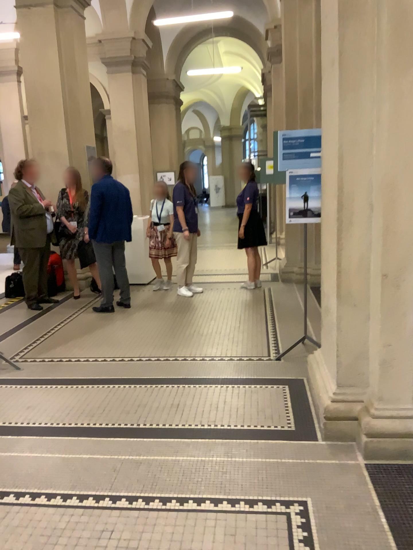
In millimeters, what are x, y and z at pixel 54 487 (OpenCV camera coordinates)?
(-727, 1048, 2199)

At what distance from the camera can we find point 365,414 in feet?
8.10

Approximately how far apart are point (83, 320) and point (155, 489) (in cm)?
301

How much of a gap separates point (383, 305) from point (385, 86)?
3.43 feet

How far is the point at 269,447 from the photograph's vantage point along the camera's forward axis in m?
2.51

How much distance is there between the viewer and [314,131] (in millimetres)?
3361

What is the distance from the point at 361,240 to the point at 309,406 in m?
1.13

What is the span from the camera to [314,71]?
3.00m

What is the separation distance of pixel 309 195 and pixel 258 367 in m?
1.41

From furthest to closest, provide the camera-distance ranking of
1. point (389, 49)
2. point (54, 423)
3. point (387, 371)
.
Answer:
point (54, 423), point (387, 371), point (389, 49)

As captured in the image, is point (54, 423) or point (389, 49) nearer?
point (389, 49)

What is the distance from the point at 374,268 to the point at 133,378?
2.04 m

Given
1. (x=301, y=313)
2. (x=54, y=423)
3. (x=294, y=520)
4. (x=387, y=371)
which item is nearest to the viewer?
(x=294, y=520)

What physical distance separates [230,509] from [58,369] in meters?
2.15

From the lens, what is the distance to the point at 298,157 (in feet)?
11.7

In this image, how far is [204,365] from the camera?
12.0 ft

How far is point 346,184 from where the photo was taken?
2379 mm

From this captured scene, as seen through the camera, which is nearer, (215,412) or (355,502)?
(355,502)

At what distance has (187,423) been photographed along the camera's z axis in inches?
110

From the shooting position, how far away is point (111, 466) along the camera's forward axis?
94.1 inches

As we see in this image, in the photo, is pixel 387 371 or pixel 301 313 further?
pixel 301 313

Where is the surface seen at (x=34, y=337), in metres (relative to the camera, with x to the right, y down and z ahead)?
(-1.66, 0.66, 4.45)

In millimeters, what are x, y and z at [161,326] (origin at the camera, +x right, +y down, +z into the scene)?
(-449, 586, 4664)
